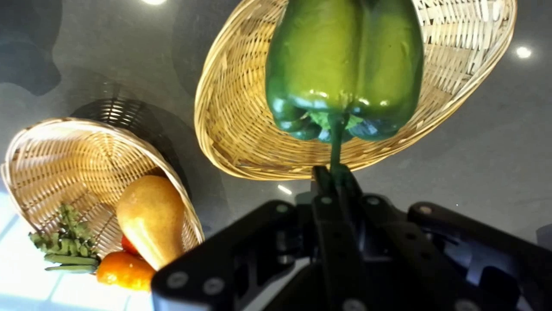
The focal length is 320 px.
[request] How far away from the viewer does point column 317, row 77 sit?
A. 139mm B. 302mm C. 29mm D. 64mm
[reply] A
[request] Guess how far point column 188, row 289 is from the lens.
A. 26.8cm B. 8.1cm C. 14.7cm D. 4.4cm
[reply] B
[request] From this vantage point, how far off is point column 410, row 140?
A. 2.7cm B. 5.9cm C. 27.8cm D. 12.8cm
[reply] C
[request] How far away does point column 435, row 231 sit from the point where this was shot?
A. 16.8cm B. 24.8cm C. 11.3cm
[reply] C
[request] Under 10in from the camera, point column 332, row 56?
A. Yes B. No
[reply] A
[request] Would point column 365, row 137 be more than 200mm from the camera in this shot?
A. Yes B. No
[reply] B
